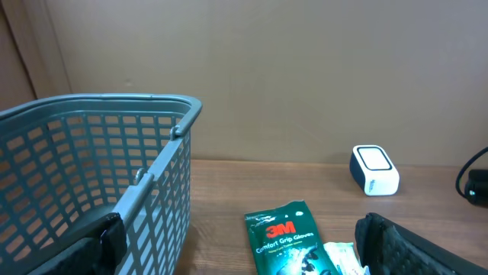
From this vantage point, how far off is the crinkled green glove packet in inches? Answer in a sentence. -> It's roughly 17.3 in from the lens.
In the gripper's own coordinates, how far up or down is the crinkled green glove packet from its approach axis in inches? Tell me briefly. -> 11.9 in down in the tool frame.
How far must I translate sideways so my jaws align with the crinkled green glove packet in inches? Reply in plain English. -> 3.1 in to the right to line up with the crinkled green glove packet.
